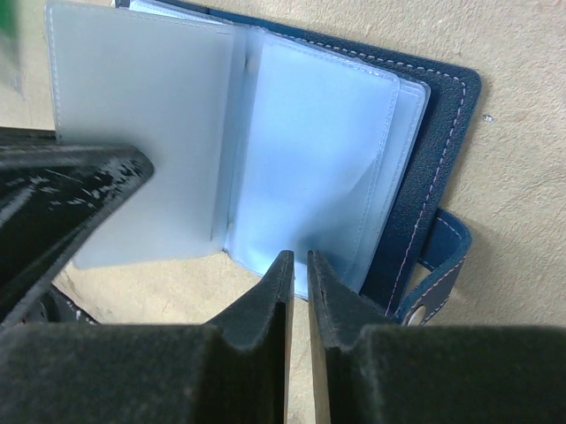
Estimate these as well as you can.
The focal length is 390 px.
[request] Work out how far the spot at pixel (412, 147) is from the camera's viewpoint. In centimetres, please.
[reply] 11.1cm
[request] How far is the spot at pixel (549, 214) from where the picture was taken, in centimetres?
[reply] 10.1cm
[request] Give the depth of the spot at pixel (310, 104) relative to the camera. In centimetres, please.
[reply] 12.6cm
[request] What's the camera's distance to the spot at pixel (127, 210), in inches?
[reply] 5.7in
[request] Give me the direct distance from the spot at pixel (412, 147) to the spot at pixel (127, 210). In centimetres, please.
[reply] 10.2cm
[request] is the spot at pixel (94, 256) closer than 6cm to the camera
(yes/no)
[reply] No
